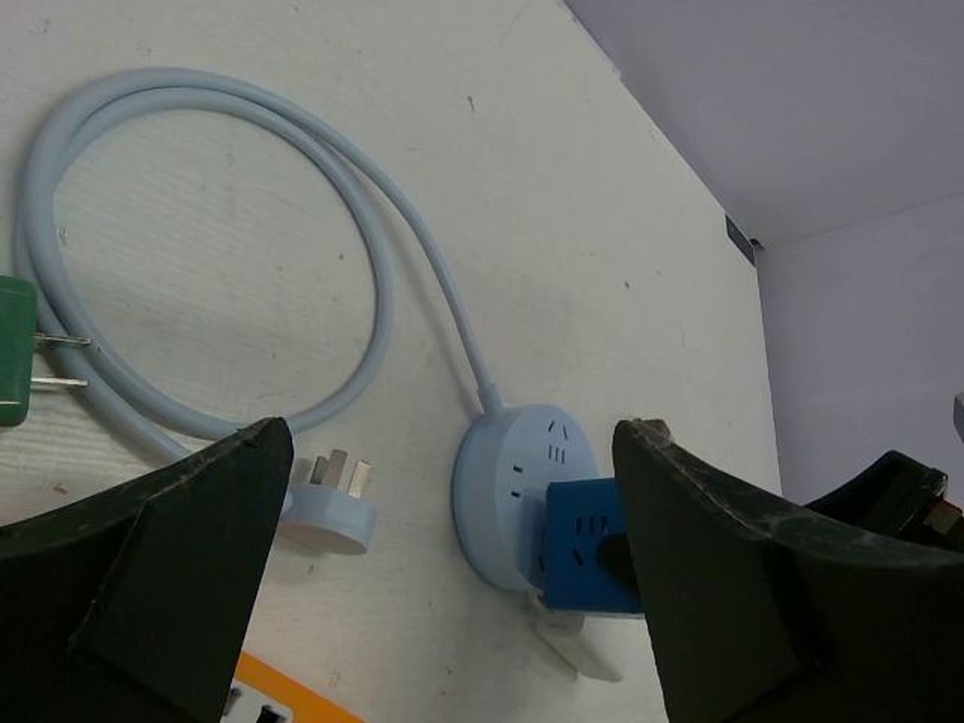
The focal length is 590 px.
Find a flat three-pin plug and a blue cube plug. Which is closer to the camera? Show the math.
Flat three-pin plug: pixel (329, 511), depth ≈ 21.3 cm
Blue cube plug: pixel (586, 546), depth ≈ 26.8 cm
Compare the depths: 21.3 < 26.8
Closer: flat three-pin plug
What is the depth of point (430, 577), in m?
0.284
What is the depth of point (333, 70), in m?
0.293
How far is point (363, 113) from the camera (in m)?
0.303
